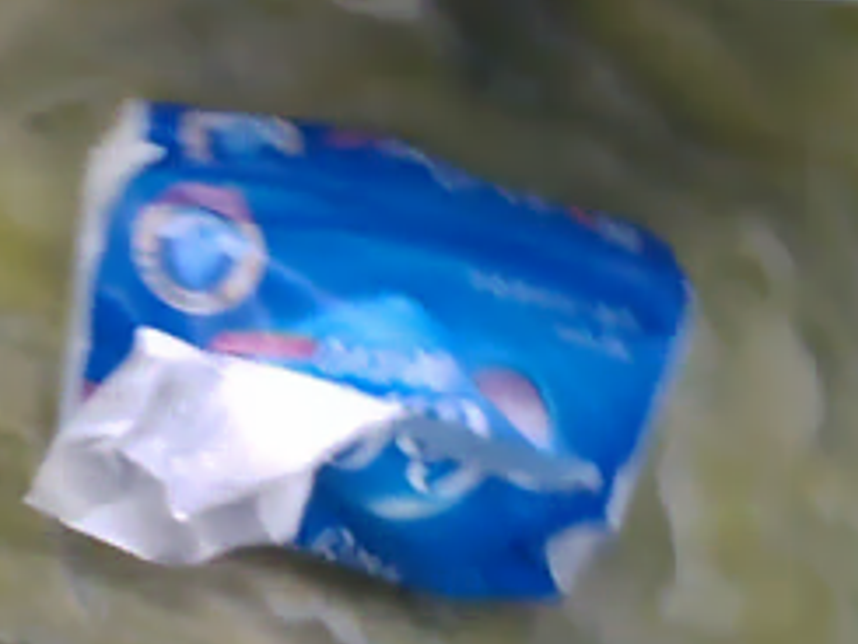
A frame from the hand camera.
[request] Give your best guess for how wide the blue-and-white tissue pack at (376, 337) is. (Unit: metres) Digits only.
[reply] 0.141
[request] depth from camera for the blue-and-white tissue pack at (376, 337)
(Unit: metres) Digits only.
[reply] 0.381
